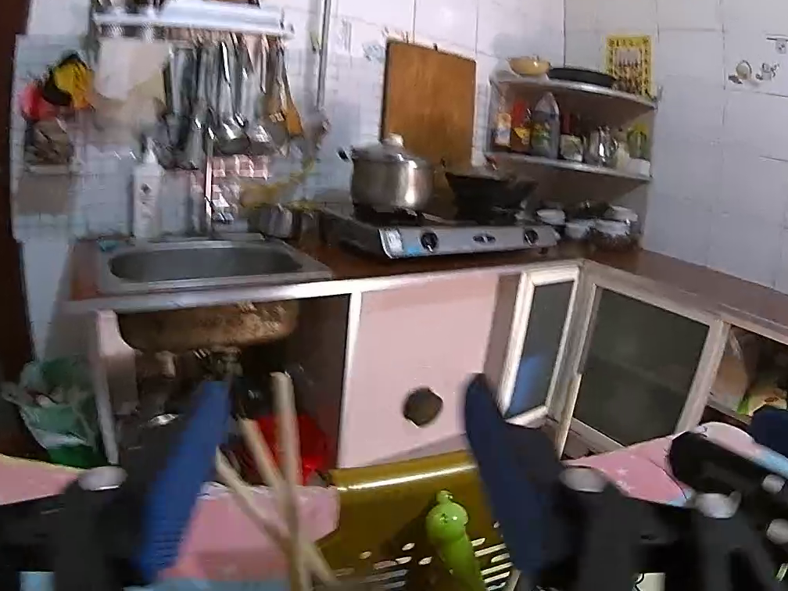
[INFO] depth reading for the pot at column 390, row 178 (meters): 1.29
